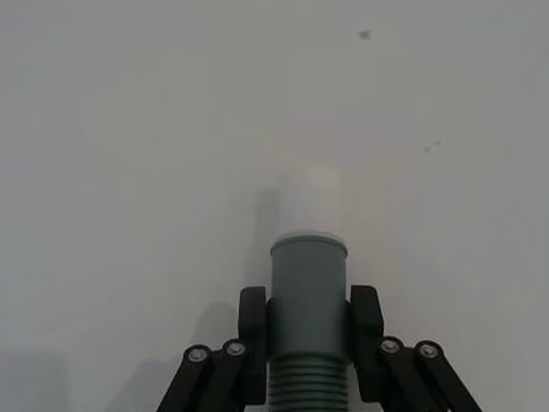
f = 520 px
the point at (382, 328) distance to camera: 6.0 inches
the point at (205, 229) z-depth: 8.1 inches
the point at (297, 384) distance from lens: 5.8 inches
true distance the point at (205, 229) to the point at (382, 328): 3.3 inches
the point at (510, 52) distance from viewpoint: 9.2 inches
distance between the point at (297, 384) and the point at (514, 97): 6.1 inches
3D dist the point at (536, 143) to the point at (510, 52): 2.0 inches
